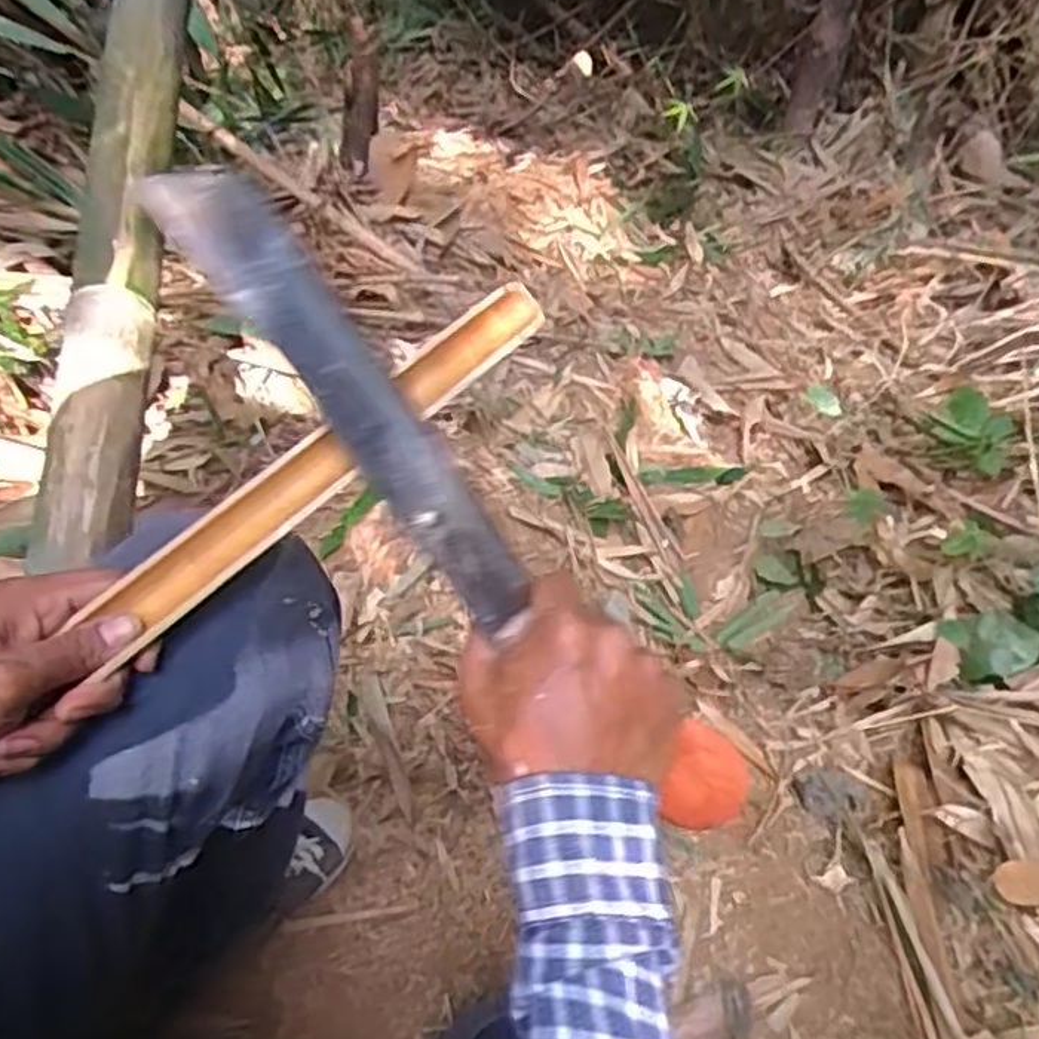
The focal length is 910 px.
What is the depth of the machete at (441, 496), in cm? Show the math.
Edge pixels: (166, 174), (725, 826)
Real size ≈ 40.3 cm
Apparent size = √((725 - 166)² + (826 - 174)²) = 859 px
Depth = focal length × real size / apparent size = 910 × 40.3 / 859 = 42.7 cm
